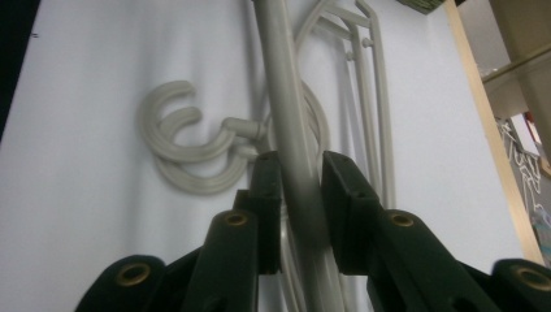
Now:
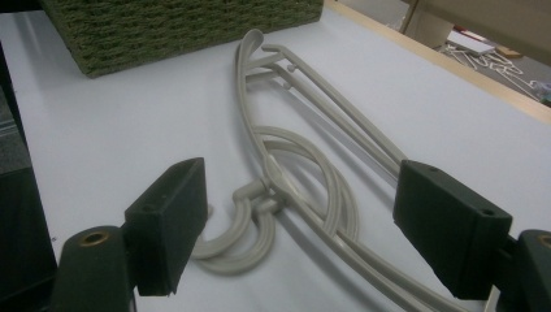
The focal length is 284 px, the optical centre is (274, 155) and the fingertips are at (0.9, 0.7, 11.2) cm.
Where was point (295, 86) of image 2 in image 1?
[356, 62]
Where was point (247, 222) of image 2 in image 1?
[221, 152]
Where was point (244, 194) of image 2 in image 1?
[235, 127]
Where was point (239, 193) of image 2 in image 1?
[231, 122]
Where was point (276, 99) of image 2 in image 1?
[330, 60]
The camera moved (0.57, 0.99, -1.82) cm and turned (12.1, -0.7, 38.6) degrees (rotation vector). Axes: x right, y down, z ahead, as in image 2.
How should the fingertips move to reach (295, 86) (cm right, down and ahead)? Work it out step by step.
Same point in image 1: (356, 62)
Lens distortion: small
Without the rotation = (356, 62) rotated by (-12.1, 0.7, -38.6) degrees = (302, 91)
Parallax in x = 302 − 295 = 7 px, too small to triangulate
Depth by eye ≈ 34.1 cm
Right of the camera = (x − centre x) × depth / focal length = (295 − 274) × 34.1 / 284 = 2.5 cm
Down from the camera = (y − centre y) × depth / focal length = (86 − 155) × 34.1 / 284 = -8.3 cm
From the fingertips = (right, down, depth) − fingertips = (2.5, -8.3, 34.1) − (0.9, 0.7, 11.2) = (1.6, -9.0, 22.9) cm
If I closed now, would that point be between the fingertips? no
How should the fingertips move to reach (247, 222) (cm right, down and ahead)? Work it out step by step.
Same point in image 1: (221, 152)
Lens distortion: small
Without the rotation = (221, 152) rotated by (-12.1, 0.7, -38.6) degrees = (253, 242)
Parallax in y = 242 − 222 = 20 px
Pixels from centre = 242 − 155 = 87 px
Depth = (focal length × move down − pixels from centre × move ahead) / parallax = (284 × 0.99 − 87 × (-1.82)) / 20 = (281.16 − (-158.34)) / 20 = 439.5 / 20 = 22.0 cm
Right of the camera = (x − centre x) × depth / focal length = (247 − 274) × 22.0 / 284 = -2.1 cm
Down from the camera = (y − centre y) × depth / focal length = (222 − 155) × 22.0 / 284 = 5.2 cm
From the fingertips = (right, down, depth) − fingertips = (-2.1, 5.2, 22.0) − (0.9, 0.7, 11.2) = (-3.0, 4.5, 10.8) cm
If I closed now, would that point be between the fingertips? no
